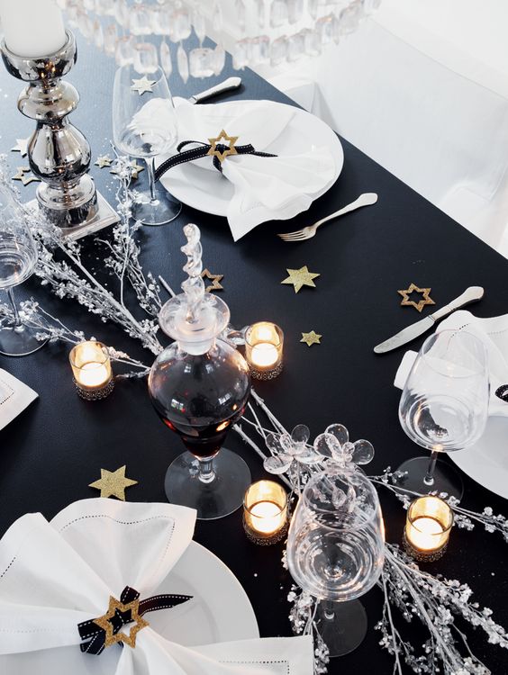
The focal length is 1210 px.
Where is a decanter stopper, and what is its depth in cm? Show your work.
Pixel: (194, 304)
Edges: (192, 224), (195, 354)
Apparent span = sqrt((195 - 192)**2 + (354 - 224)**2) = 130 px
Physical span ~ 13.2 cm
Depth = focal length * physical span / apparent span = 1210 * 13.2 / 130 = 122.9 cm
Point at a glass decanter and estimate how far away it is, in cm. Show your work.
Pixel: (200, 395)
Edges: (186, 225), (211, 519)
Apparent span = sqrt((211 - 186)**2 + (519 - 225)**2) = 295 px
Physical span ~ 31.0 cm
Depth = focal length * physical span / apparent span = 1210 * 31.0 / 295 = 127.2 cm
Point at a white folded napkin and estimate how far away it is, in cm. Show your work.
Pixel: (253, 171)
Edges: (176, 99), (309, 205)
Apparent span = sqrt((309 - 176)**2 + (205 - 99)**2) = 170 px
Physical span ~ 24.1 cm
Depth = focal length * physical span / apparent span = 1210 * 24.1 / 170 = 171.5 cm
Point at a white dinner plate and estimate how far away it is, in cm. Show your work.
Pixel: (221, 187)
Edges: (170, 193), (334, 131)
Apparent span = sqrt((334 - 170)**2 + (193 - 131)**2) = 175 px
Physical span ~ 25.1 cm
Depth = focal length * physical span / apparent span = 1210 * 25.1 / 175 = 173.5 cm
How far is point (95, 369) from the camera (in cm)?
145.8
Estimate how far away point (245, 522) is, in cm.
132.6
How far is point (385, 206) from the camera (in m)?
1.708
